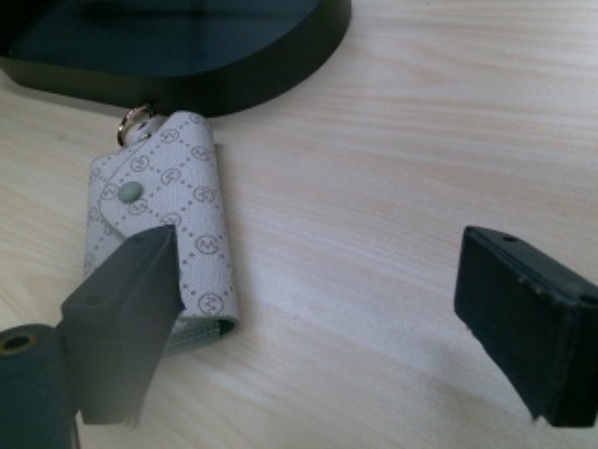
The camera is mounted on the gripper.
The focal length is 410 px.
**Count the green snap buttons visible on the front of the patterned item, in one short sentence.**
There is one green snap button visible.

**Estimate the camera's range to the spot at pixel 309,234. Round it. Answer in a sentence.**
Its depth is about 17 cm.

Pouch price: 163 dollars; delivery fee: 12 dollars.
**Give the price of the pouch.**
163 dollars

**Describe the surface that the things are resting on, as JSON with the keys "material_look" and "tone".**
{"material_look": "wood grain", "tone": "light"}

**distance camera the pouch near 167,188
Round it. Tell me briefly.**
Roughly 17 cm.

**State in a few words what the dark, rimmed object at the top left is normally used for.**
Holding or carrying items

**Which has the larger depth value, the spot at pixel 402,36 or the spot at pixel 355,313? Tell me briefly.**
The spot at pixel 402,36, by depth.

